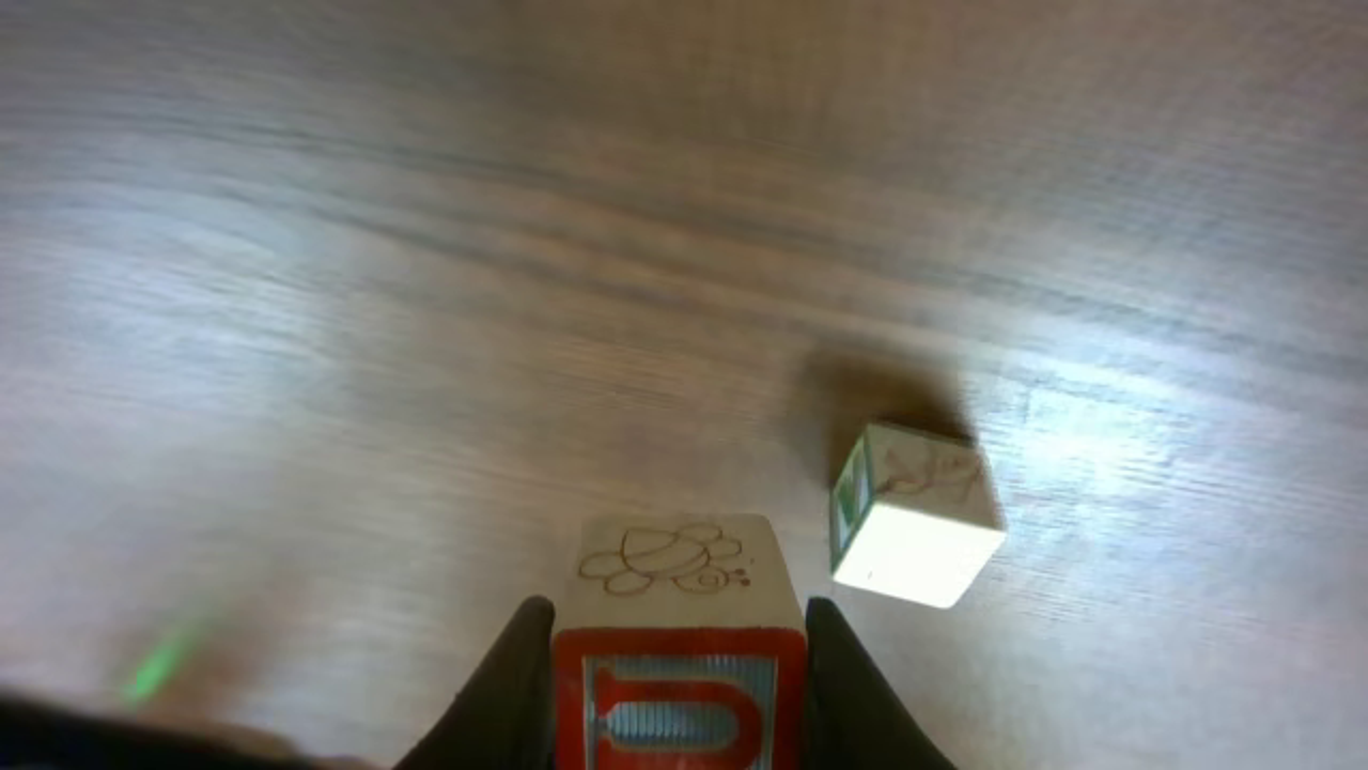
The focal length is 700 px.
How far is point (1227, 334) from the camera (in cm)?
15.2
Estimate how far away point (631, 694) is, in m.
0.08
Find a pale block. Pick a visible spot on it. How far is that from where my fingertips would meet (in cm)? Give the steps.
Where the fingertips would meet: pixel (676, 637), depth ≈ 9.5 cm
Pale block: pixel (920, 533), depth ≈ 15.9 cm
Forward = object depth − fingertip depth = 15.9 − 9.5 = 6.4 cm
Right of the fingertips ≈ 5.6 cm
Down from the fingertips ≈ 0.0 cm
Distance = √(forward² + right² + down²) = √(6.4² + 5.6² + 0.0²) = 8.5 cm
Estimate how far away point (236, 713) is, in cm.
33.6
